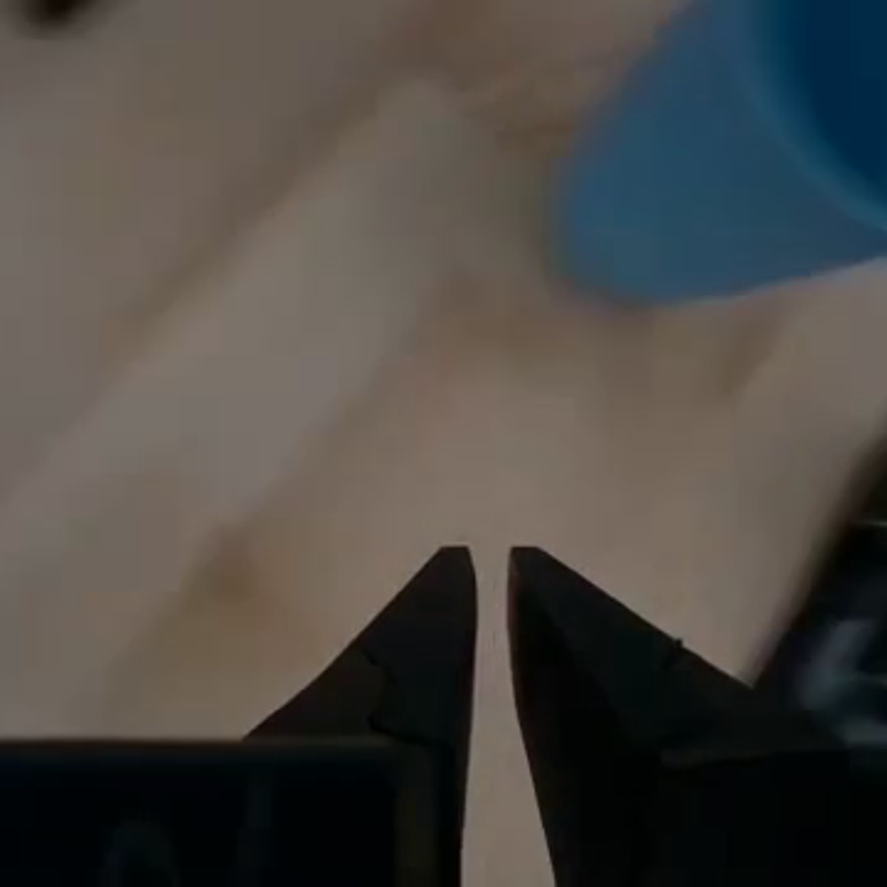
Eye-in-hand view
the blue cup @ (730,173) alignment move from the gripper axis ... Right 52mm, up 53mm
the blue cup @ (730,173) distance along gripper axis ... 74mm
